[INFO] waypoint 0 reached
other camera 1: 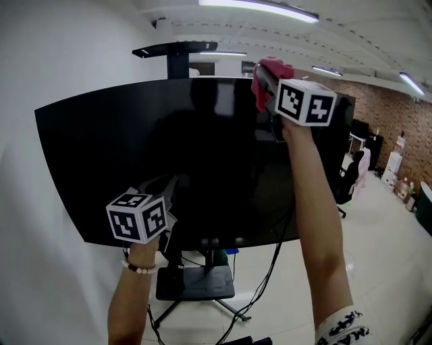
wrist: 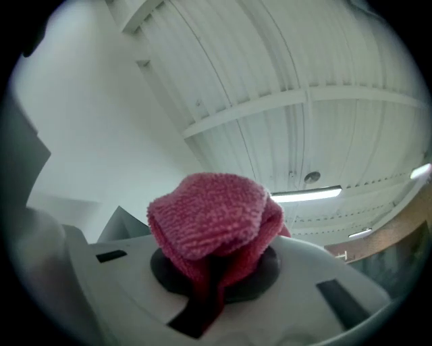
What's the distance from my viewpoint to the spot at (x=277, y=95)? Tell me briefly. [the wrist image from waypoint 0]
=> Roughly 74.7 centimeters.
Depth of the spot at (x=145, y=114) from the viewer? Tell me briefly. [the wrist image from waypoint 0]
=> Somewhere near 86.3 centimeters.
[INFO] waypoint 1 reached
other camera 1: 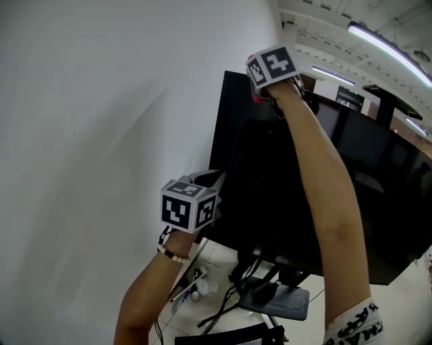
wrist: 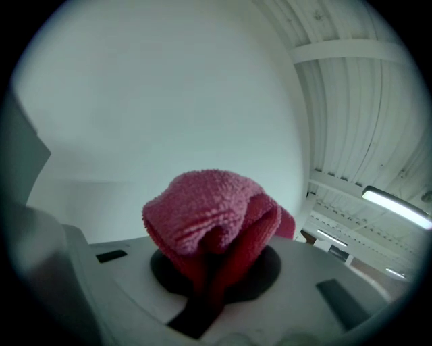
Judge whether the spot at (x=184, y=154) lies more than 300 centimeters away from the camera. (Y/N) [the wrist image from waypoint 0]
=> N.
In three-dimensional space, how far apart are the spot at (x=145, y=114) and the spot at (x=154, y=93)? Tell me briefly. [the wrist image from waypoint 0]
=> Just about 35.4 centimeters.
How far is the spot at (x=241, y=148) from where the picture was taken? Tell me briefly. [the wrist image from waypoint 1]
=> 38.0 centimeters.
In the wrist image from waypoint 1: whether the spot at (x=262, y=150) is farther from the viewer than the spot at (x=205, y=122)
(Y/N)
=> Y.
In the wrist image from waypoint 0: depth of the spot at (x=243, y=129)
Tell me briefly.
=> Maybe 117.7 centimeters.
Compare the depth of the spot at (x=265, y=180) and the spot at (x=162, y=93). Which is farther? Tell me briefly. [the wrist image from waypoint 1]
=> The spot at (x=265, y=180).
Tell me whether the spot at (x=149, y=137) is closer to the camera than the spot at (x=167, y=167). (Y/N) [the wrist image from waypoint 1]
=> Y.
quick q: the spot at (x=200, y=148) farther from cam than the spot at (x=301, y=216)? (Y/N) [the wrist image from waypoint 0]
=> N.
